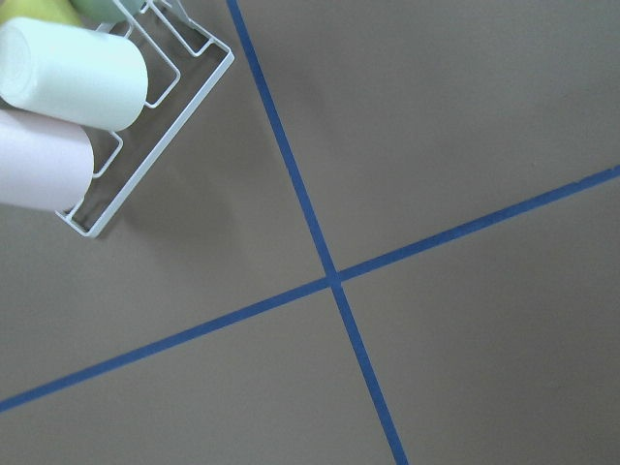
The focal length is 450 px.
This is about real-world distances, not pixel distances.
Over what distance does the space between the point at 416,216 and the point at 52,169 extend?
0.954 ft

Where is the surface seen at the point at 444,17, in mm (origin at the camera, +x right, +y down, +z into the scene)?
(125, -203, 420)

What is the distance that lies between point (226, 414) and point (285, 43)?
1.140 ft

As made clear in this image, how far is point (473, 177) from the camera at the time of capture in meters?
0.402

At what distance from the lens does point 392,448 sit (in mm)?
381

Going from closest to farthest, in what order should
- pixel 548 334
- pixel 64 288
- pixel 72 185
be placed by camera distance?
pixel 72 185 → pixel 548 334 → pixel 64 288

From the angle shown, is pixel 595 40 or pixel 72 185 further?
pixel 595 40

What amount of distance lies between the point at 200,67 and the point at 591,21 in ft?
1.195

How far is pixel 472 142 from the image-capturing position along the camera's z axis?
40.5cm

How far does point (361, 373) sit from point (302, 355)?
54mm

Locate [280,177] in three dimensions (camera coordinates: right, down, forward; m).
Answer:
(-0.028, -0.053, 0.419)

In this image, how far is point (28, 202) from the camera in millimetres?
322

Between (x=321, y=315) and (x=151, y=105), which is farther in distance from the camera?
(x=151, y=105)

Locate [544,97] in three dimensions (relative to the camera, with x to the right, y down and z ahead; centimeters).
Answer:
(21.0, -12.4, 40.3)

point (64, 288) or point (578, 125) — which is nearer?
point (578, 125)

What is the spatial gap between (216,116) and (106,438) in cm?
31.3

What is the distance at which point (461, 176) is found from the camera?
40.3 cm

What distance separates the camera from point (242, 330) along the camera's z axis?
1.331 feet

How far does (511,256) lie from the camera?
39.1 centimetres

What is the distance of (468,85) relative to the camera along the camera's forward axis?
0.411m

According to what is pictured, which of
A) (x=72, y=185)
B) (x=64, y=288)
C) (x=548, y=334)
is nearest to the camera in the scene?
(x=72, y=185)

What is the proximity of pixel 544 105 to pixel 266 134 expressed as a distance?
25.3 cm

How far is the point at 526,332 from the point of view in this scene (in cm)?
38.2
